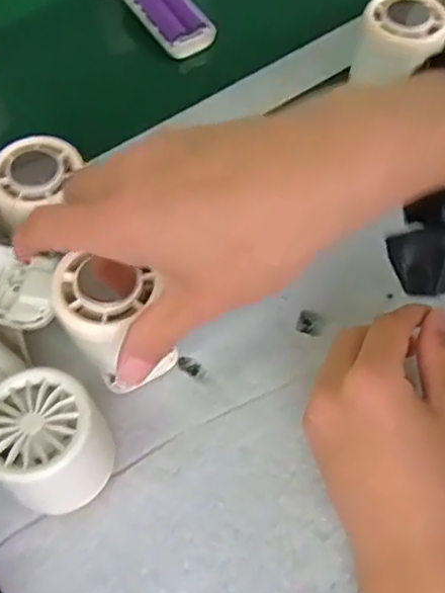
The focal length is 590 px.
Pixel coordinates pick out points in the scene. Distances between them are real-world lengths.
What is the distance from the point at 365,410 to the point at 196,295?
9.0 cm

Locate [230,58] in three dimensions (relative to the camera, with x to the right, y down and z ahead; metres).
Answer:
(0.011, -0.356, 0.897)

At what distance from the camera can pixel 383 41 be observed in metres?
0.403

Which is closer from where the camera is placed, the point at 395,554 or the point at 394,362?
the point at 395,554

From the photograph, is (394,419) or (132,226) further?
(394,419)

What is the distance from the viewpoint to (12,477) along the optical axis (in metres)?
0.244

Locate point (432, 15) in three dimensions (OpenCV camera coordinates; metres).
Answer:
(0.139, -0.186, 0.404)

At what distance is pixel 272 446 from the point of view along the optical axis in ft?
1.010

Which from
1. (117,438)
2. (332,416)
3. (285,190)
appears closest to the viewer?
(285,190)

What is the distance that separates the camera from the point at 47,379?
10.66 inches

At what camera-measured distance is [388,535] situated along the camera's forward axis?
9.47 inches

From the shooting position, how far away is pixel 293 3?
2.697 feet

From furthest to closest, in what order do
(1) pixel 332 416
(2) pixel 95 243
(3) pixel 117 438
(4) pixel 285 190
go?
1. (3) pixel 117 438
2. (1) pixel 332 416
3. (2) pixel 95 243
4. (4) pixel 285 190

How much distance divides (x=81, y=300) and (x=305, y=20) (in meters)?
0.703

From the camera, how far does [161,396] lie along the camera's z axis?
32.3 centimetres

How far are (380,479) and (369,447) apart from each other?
13 mm

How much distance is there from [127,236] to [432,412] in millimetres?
152

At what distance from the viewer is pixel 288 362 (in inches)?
13.07

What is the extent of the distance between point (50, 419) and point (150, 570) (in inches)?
3.46

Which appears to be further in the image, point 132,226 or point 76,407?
point 76,407

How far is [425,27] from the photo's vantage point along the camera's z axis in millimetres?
395

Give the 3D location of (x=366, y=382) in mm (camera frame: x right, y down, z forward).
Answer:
(62, 37, 254)

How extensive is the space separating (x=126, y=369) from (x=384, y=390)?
111 mm
